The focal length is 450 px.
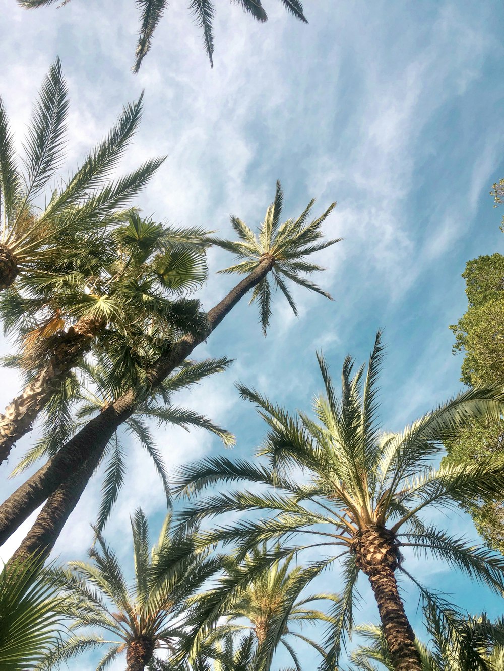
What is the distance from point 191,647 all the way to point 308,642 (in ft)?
36.2

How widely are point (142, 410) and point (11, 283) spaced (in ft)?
21.7

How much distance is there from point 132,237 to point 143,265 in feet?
2.47

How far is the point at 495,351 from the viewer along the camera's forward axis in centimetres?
1065

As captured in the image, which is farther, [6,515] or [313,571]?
[313,571]

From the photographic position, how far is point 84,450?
6656 millimetres

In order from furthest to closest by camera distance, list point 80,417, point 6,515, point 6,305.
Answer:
1. point 80,417
2. point 6,305
3. point 6,515

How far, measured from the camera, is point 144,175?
922cm

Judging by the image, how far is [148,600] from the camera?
267 inches

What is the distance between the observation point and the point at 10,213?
7.75 m

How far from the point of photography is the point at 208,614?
270 inches

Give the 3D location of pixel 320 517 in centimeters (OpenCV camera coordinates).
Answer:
(121, 320, 785)

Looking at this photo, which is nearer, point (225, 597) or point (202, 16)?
point (225, 597)

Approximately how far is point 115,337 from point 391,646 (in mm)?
6303

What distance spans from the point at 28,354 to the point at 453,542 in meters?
7.60

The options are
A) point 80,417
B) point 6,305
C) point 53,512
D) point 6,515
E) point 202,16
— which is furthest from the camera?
point 80,417

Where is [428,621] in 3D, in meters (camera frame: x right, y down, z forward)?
(2.85, 4.63, 7.20)

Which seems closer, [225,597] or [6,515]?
[6,515]

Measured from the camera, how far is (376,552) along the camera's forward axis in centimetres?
721

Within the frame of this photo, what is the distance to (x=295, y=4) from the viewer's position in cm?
1196

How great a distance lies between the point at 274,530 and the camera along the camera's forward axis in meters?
7.66

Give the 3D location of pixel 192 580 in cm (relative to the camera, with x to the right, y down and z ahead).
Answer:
(-119, 488, 886)

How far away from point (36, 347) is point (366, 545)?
6.37 m
